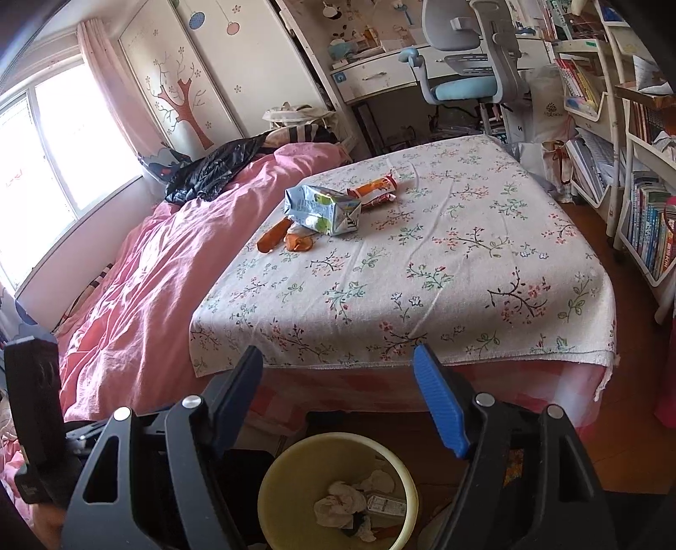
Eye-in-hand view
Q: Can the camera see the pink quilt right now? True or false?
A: true
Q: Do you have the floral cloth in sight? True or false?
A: true
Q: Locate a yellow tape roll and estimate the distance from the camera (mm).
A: I'd need a view that shows the yellow tape roll, and this one doesn't.
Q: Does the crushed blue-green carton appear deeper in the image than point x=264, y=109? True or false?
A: false
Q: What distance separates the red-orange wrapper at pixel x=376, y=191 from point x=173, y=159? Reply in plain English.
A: The distance from the red-orange wrapper at pixel x=376, y=191 to point x=173, y=159 is 1609 mm.
